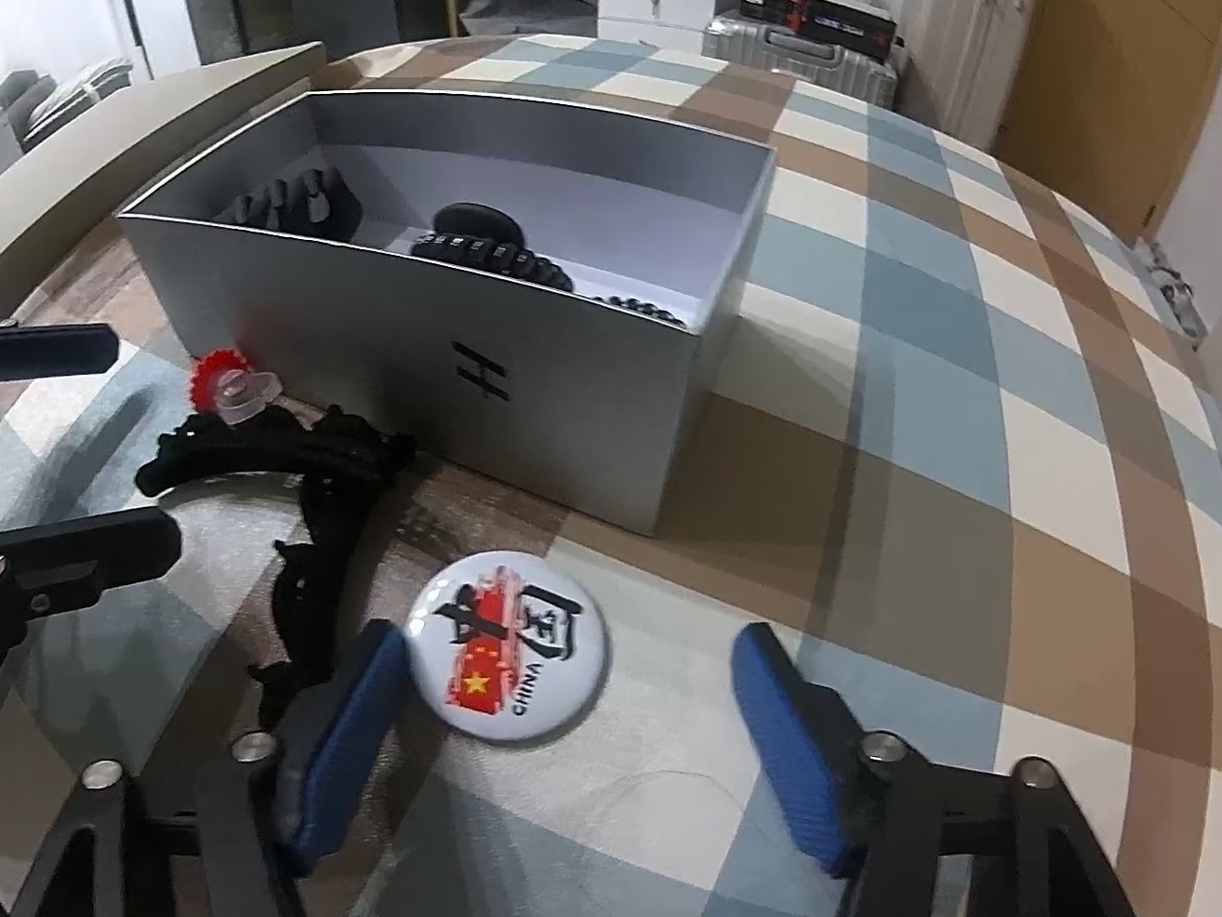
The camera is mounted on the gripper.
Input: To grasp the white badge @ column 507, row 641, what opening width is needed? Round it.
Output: Roughly 0.04 metres
